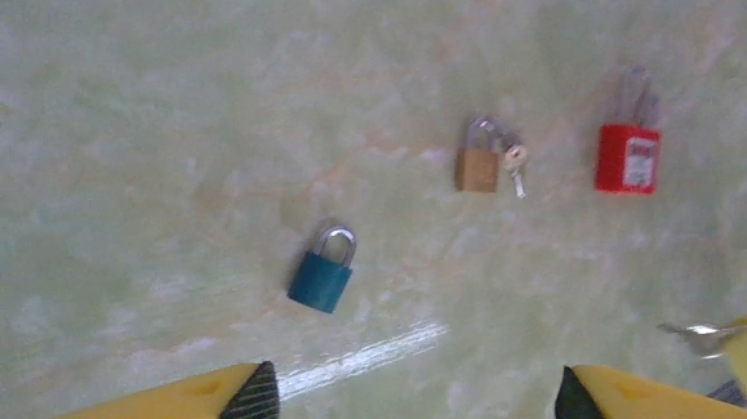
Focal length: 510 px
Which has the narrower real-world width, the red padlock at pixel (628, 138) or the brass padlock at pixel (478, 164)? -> the brass padlock
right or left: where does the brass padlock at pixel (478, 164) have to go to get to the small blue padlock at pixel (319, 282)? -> left
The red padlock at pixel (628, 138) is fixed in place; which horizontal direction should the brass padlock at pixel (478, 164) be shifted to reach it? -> right
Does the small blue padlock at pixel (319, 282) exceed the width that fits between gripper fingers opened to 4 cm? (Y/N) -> N
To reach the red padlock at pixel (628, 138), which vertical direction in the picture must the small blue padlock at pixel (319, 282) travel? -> up
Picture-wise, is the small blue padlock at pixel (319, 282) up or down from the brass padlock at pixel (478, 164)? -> down
